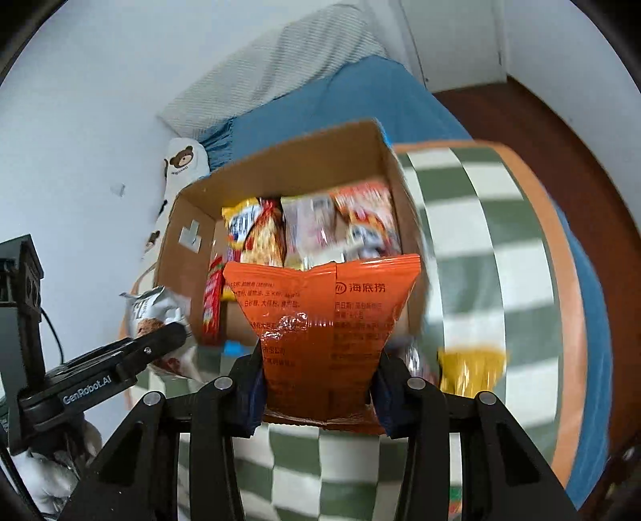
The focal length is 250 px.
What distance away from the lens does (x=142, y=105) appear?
1107mm

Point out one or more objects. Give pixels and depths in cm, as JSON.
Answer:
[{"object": "cloth", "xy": [501, 241], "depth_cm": 24.8}, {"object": "orange snack bag", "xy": [321, 313], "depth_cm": 8.3}, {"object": "yellow packet", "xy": [469, 369], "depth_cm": 21.8}, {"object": "silver bag", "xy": [152, 313], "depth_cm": 14.6}]

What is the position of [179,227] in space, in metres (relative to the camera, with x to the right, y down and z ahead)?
(-0.233, -0.076, 0.363)

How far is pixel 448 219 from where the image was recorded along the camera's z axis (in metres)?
0.286

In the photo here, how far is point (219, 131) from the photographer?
4.622ft

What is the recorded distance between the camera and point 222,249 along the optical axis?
41.7 centimetres

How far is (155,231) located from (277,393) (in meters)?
1.384

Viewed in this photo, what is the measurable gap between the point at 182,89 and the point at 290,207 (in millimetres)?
1691

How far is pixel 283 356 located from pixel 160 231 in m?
1.331

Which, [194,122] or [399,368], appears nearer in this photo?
[399,368]

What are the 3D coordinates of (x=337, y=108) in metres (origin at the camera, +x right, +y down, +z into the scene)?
(0.093, -0.792, 1.003)

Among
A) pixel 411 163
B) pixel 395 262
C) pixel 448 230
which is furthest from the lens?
pixel 411 163

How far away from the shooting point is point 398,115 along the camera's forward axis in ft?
2.697

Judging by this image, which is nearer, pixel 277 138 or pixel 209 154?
pixel 277 138

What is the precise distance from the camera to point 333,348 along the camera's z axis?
8.4cm

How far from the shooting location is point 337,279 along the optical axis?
0.274 feet

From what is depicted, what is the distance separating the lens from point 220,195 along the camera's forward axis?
0.379 metres

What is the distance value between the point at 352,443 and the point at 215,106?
74.68 inches
